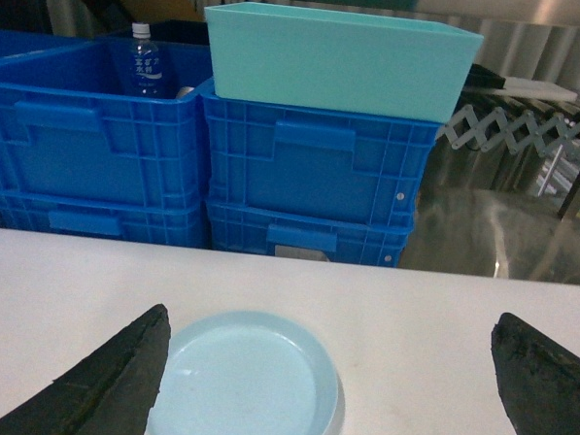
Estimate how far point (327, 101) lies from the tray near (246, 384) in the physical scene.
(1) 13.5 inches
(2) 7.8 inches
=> (1) 13.5 inches
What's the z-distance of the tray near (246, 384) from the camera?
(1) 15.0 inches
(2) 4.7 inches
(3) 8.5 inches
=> (1) 15.0 inches
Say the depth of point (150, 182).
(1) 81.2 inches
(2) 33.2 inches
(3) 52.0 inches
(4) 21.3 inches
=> (4) 21.3 inches
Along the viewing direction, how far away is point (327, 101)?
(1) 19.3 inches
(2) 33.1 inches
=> (1) 19.3 inches
